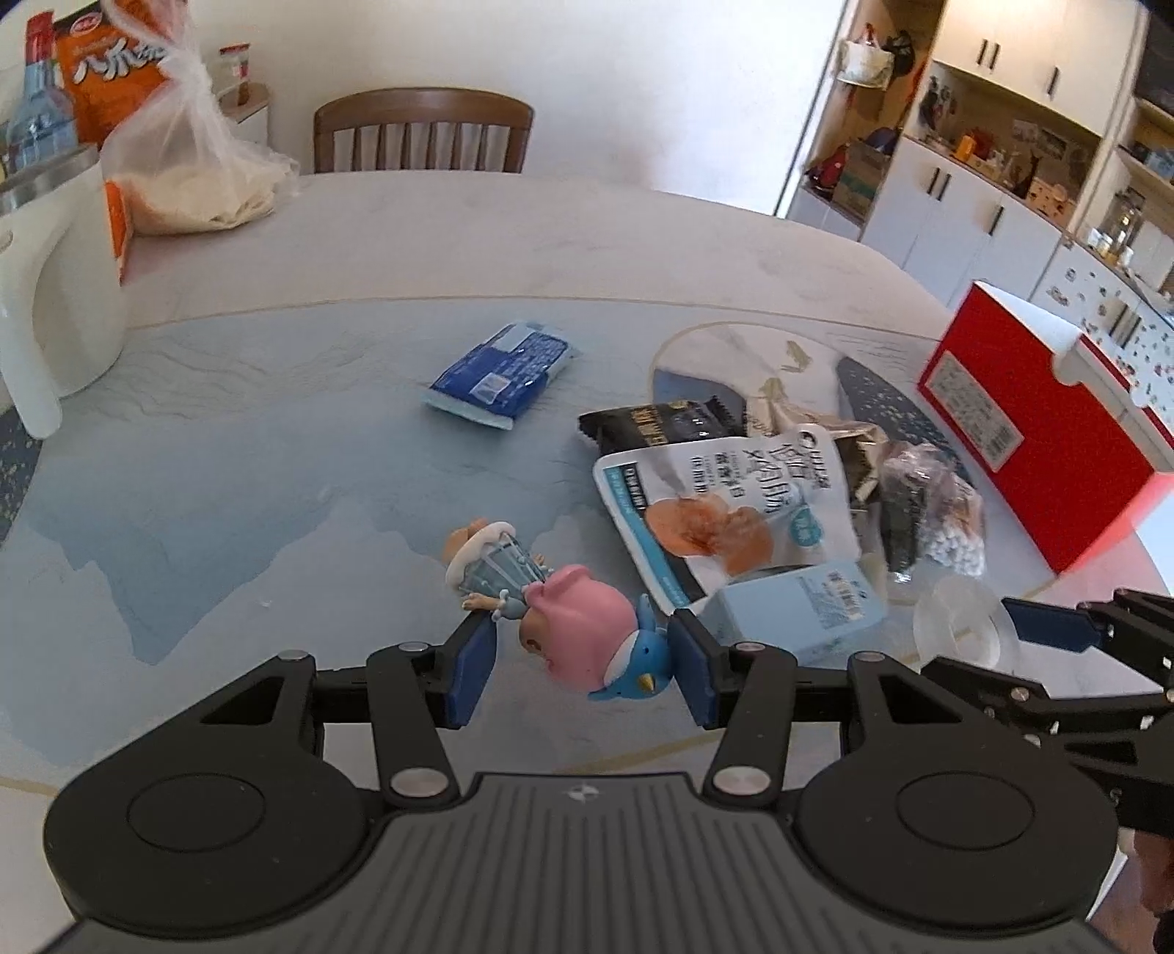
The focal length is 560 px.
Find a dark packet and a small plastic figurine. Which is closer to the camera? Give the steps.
Dark packet: pixel (679, 422), depth ~ 26.9 cm
Small plastic figurine: pixel (601, 647), depth ~ 12.7 cm
Depths: 12.7 < 26.9
Closer: small plastic figurine
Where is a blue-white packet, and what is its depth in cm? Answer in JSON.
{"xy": [503, 376], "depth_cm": 28.4}
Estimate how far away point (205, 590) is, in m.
0.19
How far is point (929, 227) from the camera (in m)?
1.97
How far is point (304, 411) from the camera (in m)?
0.26
